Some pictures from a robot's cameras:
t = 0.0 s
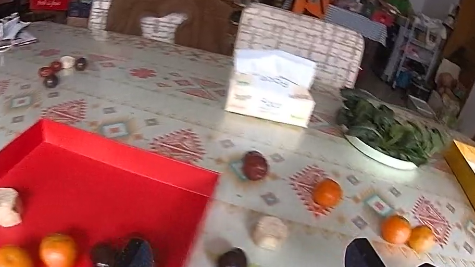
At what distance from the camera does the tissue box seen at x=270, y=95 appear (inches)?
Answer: 19.7 inches
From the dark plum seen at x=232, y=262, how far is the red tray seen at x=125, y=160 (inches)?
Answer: 6.6 inches
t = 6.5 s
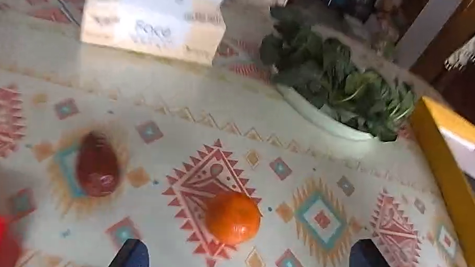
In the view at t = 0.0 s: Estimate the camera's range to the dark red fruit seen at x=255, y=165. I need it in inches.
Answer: 14.7 inches
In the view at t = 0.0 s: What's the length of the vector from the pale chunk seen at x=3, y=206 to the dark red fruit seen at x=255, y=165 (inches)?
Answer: 10.9 inches
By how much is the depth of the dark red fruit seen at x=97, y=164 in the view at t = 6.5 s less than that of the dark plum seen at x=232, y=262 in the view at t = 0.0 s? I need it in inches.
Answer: 3.4 inches
